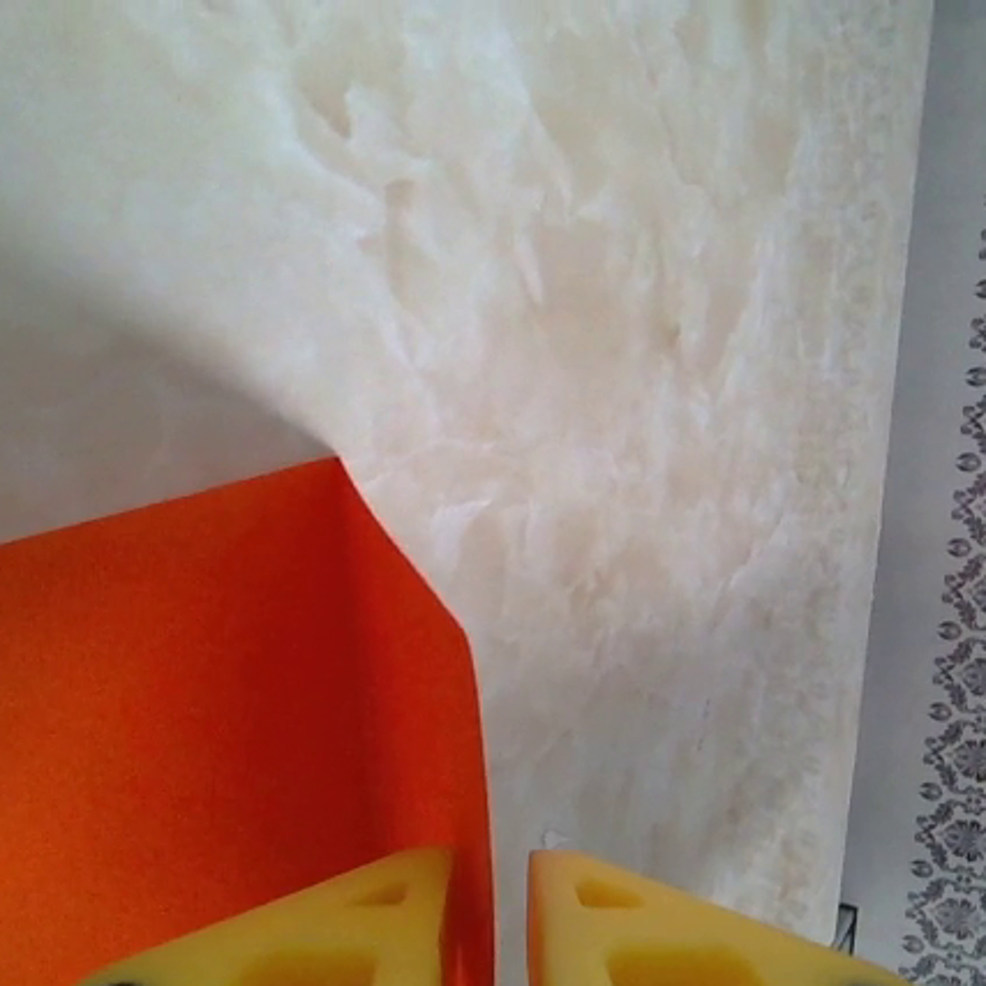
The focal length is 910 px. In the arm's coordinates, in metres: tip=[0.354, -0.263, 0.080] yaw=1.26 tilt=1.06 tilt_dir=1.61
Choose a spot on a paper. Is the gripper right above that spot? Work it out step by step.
Paper: pixel (109, 740)
Spot straight below the gripper: (110, 771)
Gap right in the image ≈ 0.000 m
Gap up in the image ≈ 0.004 m
Image right, in the arm's axes = (cos(yaw), sin(yaw)) = (cos(1.26), sin(1.26)) = (0.306, 0.952)
Image up, in the arm's axes = (-sin(yaw), cos(yaw)) = (-0.952, 0.306)
Move = gap right × image right + gap up × image up = 0.000 × (0.306, 0.952) + 0.004 × (-0.952, 0.306) = (-0.004, 0.001) m
New position = tip + move = (0.354, -0.263) + (-0.004, 0.001) = (0.350, -0.262) m
Distance to move = √((-0.004)² + 0.001²) = 0.004 m
Lined up (within 0.02 m)? 0.004 < 0.02, so yes
